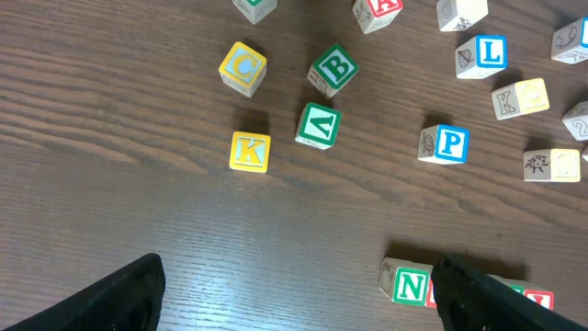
Which side of the wooden cube at pixel (482, 54) do I nudge, left or right, so it ends up closer to the middle of the image?
right

A person stands across from the camera looking straight at it. To that person, is the block at pixel (335, 68) on the left or right side of the wooden cube at pixel (482, 54)?
right

